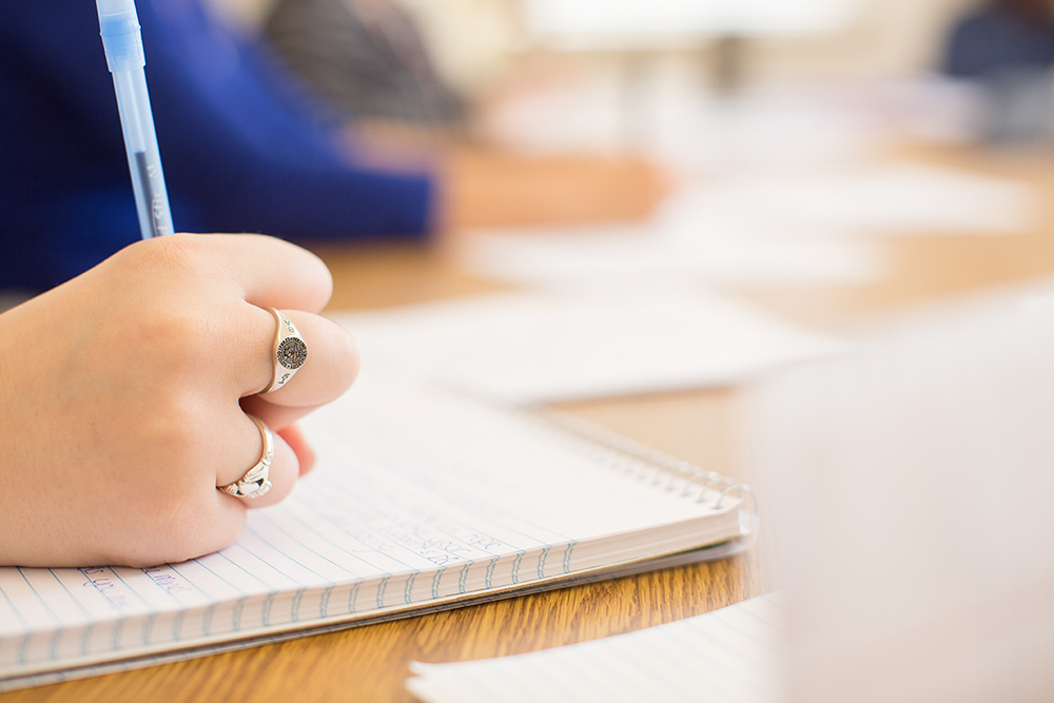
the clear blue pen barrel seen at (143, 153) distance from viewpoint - 0.349 m
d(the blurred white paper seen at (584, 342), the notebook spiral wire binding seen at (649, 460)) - 0.208 m
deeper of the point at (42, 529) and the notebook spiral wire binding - the notebook spiral wire binding
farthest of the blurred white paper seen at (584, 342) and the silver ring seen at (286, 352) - the blurred white paper
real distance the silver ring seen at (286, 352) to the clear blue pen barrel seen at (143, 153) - 0.070 m
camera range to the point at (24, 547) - 0.320 m
